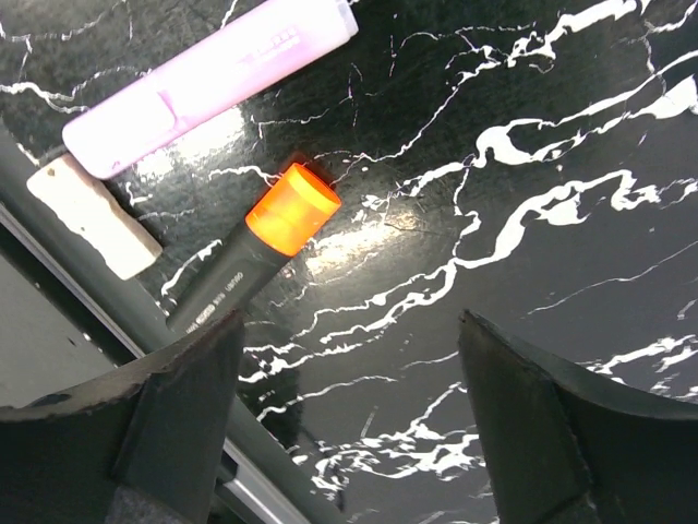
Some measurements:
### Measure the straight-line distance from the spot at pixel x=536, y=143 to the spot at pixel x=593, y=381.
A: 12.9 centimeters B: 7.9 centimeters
A

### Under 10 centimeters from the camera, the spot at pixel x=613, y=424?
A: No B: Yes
B

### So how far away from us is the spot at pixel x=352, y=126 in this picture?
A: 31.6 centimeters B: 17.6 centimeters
B

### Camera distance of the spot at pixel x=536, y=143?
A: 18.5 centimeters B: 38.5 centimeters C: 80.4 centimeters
A

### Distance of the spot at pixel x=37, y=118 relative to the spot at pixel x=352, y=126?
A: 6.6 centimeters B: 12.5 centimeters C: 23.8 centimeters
B

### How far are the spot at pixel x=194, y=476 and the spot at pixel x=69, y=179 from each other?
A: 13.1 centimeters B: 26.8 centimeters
A

